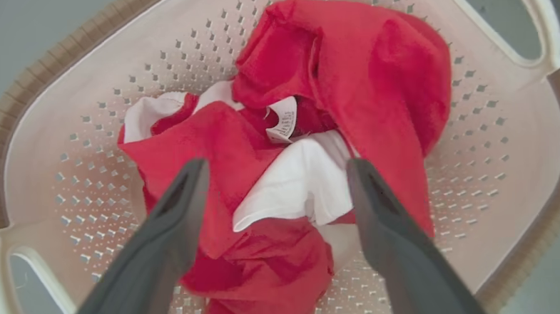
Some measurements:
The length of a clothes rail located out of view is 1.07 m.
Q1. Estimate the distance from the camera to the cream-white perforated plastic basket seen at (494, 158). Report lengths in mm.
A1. Maybe 228 mm.

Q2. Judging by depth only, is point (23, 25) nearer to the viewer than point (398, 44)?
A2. No

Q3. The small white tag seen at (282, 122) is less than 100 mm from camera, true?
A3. No

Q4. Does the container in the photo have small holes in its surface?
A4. Yes, its surface is covered with small holes.

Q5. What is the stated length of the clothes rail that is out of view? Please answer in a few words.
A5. 1.07 m

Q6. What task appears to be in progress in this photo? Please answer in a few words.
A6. Handling laundry in a basket

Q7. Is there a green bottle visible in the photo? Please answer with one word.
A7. No

